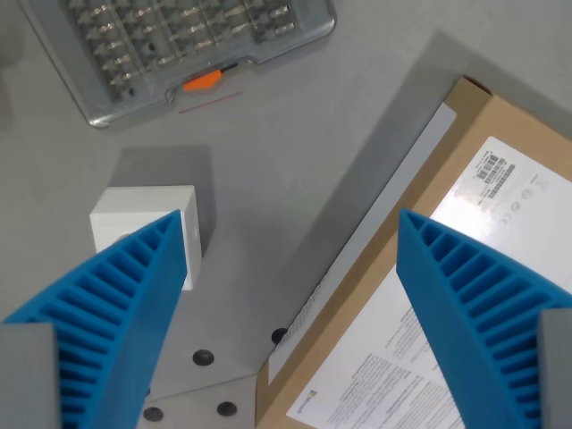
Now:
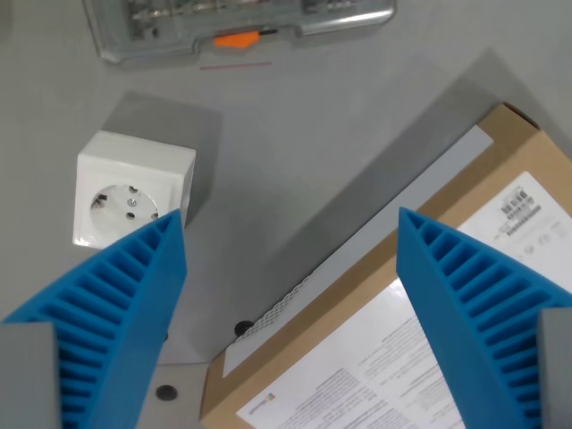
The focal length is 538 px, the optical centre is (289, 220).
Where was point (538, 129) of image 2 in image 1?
[491, 94]
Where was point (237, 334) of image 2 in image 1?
[275, 343]
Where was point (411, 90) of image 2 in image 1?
[373, 85]
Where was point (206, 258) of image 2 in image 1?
[228, 279]
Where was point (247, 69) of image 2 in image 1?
[220, 103]
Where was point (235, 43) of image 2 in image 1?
[202, 84]
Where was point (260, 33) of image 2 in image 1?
[222, 70]
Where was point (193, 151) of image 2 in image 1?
[191, 187]
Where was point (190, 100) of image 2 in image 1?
[178, 142]
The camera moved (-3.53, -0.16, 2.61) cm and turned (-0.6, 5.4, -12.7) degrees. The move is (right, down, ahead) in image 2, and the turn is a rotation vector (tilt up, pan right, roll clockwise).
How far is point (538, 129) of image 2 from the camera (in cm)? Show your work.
In image 1: (491, 94)
Lens distortion: small
With the camera's turn undone = (491, 94) rotated by (0.6, -5.4, 12.7) degrees = (458, 133)
Parallax in x = 458 − 538 = -80 px
Pixels from centre = 458 − 289 = 169 px
Depth = (focal length × move right − pixels from centre × move ahead) ÷ parallax = (538 × (-3.53) − 169 × 2.61) ÷ (-80) = (-1899.14 − 441.09) ÷ (-80) = -2340.23 ÷ (-80) = 29.3 cm
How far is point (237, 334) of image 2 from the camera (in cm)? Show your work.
In image 1: (275, 343)
Lens distortion: small
With the camera's turn undone = (275, 343) rotated by (0.6, -5.4, 12.7) degrees = (198, 326)
Parallax in x = 198 − 237 = -39 px
Pixels from centre = 198 − 289 = -91 px
Depth = (focal length × move right − pixels from centre × move ahead) ÷ parallax = (538 × (-3.53) − (-91) × 2.61) ÷ (-39) = (-1899.14 − (-237.51)) ÷ (-39) = -1661.63 ÷ (-39) = 42.6 cm
